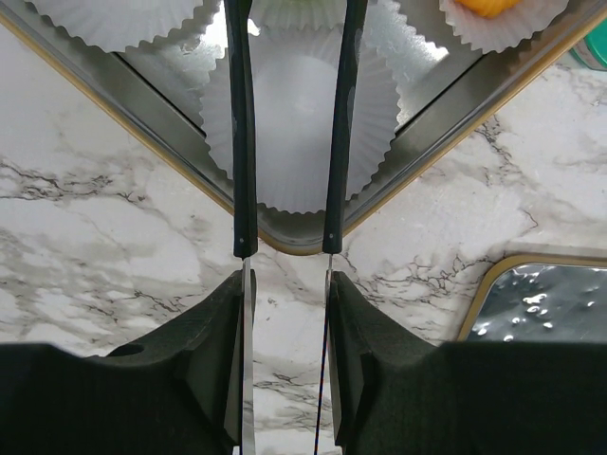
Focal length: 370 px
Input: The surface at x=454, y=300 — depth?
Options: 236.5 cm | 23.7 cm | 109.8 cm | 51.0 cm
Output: 23.7 cm
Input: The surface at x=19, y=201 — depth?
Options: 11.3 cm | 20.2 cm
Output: 20.2 cm
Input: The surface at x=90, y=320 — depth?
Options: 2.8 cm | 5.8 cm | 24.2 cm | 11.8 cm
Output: 24.2 cm
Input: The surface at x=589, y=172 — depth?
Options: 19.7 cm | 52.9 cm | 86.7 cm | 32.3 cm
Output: 19.7 cm
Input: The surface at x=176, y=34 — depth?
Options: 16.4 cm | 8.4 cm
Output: 16.4 cm
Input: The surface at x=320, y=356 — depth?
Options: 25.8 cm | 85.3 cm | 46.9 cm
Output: 25.8 cm
